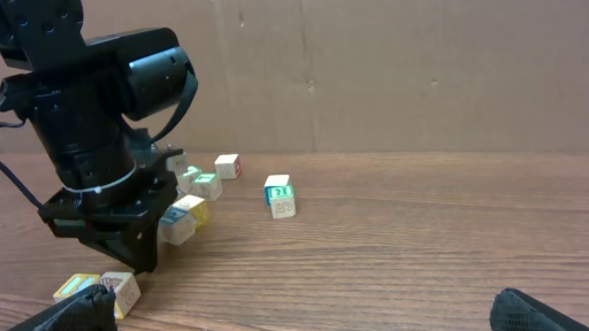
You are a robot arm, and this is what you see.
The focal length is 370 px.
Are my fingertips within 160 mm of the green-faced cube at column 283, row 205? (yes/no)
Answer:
no
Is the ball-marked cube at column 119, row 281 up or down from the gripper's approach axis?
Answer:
down
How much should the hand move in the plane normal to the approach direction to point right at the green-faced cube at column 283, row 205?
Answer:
left: 41 mm, then down: 165 mm
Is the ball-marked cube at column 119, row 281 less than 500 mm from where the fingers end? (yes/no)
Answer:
yes
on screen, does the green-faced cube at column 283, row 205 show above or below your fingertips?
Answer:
above
